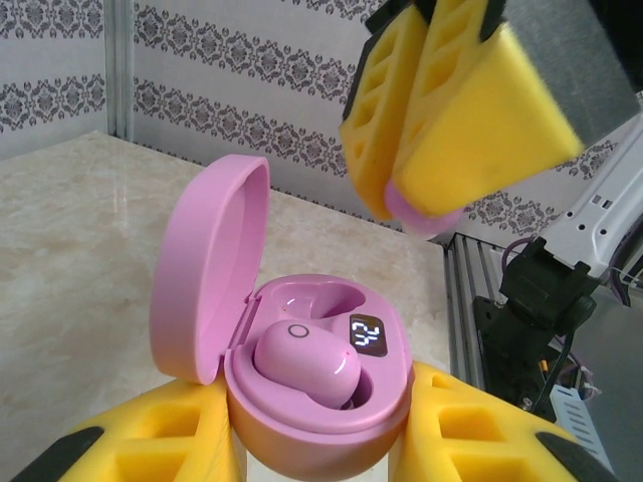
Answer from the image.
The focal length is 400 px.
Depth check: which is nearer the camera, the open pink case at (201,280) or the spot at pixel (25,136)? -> open pink case at (201,280)
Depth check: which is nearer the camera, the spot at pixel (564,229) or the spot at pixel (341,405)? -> spot at pixel (341,405)
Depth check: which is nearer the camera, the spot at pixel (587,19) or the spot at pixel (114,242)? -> spot at pixel (587,19)
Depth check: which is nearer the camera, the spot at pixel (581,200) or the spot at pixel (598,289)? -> spot at pixel (581,200)
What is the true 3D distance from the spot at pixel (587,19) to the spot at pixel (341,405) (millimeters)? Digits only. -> 101
